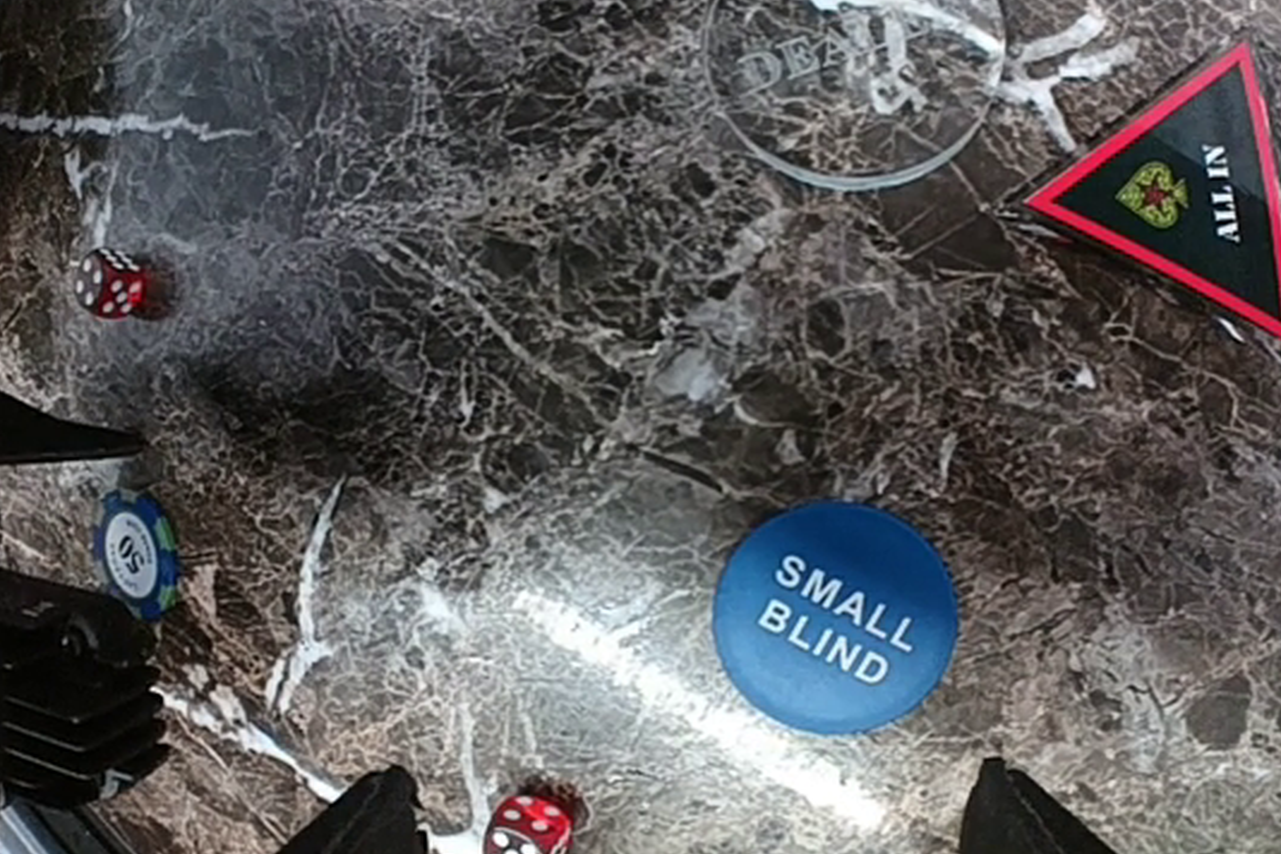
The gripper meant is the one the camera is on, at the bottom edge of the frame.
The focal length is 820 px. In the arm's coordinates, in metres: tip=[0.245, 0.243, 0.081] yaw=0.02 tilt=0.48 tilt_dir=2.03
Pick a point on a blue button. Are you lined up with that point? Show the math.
Blue button: at (838, 605)
Spot straight below the gripper: (767, 658)
Gap right in the picture ≈ 0.013 m
Gap up in the picture ≈ 0.012 m
Picture right, in the arm's axes = (cos(yaw), sin(yaw)) = (cos(0.02), sin(0.02)) = (1.000, 0.020)
Picture up, in the arm's axes = (-sin(yaw), cos(yaw)) = (-0.020, 1.000)
Move = gap right × picture right + gap up × picture up = 0.013 × (1.000, 0.020) + 0.012 × (-0.020, 1.000) = (0.013, 0.012) m
Target = tip + move = (0.245, 0.243) + (0.013, 0.012) = (0.258, 0.255) m
Length of the move = √(0.013² + 0.012²) = 0.018 m
Lined up (within 0.02 m)? 0.018 < 0.02, so yes
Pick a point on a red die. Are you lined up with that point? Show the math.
Red die: at (113, 284)
Spot straight below the gripper: (767, 658)
Gap right in the picture ≈ -0.178 m
Gap up in the picture ≈ 0.087 m
Picture right, in the arm's axes = (cos(yaw), sin(yaw)) = (cos(0.02), sin(0.02)) = (1.000, 0.020)
Picture up, in the arm's axes = (-sin(yaw), cos(yaw)) = (-0.020, 1.000)
Move = gap right × picture right + gap up × picture up = -0.178 × (1.000, 0.020) + 0.087 × (-0.020, 1.000) = (-0.180, 0.083) m
Target = tip + move = (0.245, 0.243) + (-0.180, 0.083) = (0.065, 0.326) m
Length of the move = √((-0.180)² + 0.083²) = 0.198 m
Lined up (within 0.02 m)? 0.198 ≥ 0.02, so no
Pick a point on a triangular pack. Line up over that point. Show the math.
Triangular pack: at (1179, 193)
Spot straight below the gripper: (767, 658)
Gap right in the picture ≈ 0.080 m
Gap up in the picture ≈ 0.090 m
Picture right, in the arm's axes = (cos(yaw), sin(yaw)) = (cos(0.02), sin(0.02)) = (1.000, 0.020)
Picture up, in the arm's axes = (-sin(yaw), cos(yaw)) = (-0.020, 1.000)
Move = gap right × picture right + gap up × picture up = 0.080 × (1.000, 0.020) + 0.090 × (-0.020, 1.000) = (0.078, 0.092) m
Target = tip + move = (0.245, 0.243) + (0.078, 0.092) = (0.323, 0.335) m
Length of the move = √(0.078² + 0.092²) = 0.121 m
Lined up before the move (within 0.02 m)? 0.121 ≥ 0.02, so no
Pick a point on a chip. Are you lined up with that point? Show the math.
Chip: at (133, 540)
Spot straight below the gripper: (767, 658)
Gap right in the picture ≈ -0.185 m
Gap up in the picture ≈ 0.013 m
Picture right, in the arm's axes = (cos(yaw), sin(yaw)) = (cos(0.02), sin(0.02)) = (1.000, 0.020)
Picture up, in the arm's axes = (-sin(yaw), cos(yaw)) = (-0.020, 1.000)
Move = gap right × picture right + gap up × picture up = -0.185 × (1.000, 0.020) + 0.013 × (-0.020, 1.000) = (-0.185, 0.009) m
Target = tip + move = (0.245, 0.243) + (-0.185, 0.009) = (0.060, 0.252) m
Length of the move = √((-0.185)² + 0.009²) = 0.185 m
Lined up (within 0.02 m)? 0.185 ≥ 0.02, so no
